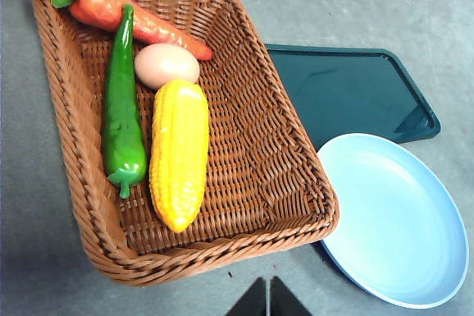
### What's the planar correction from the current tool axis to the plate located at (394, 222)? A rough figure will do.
Right by 14 centimetres, down by 11 centimetres.

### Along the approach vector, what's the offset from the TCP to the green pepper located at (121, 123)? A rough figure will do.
20 centimetres.

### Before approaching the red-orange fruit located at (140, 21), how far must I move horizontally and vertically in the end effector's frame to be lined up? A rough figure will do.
Left by 12 centimetres, up by 10 centimetres.

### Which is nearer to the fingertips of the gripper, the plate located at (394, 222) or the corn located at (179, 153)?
The corn.

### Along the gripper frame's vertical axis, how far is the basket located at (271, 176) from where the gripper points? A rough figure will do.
Down by 3 centimetres.

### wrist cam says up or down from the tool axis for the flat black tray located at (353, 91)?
Up.

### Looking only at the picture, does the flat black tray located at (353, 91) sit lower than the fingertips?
No.

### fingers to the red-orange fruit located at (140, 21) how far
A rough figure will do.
32 centimetres.

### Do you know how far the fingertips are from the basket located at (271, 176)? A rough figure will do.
24 centimetres.

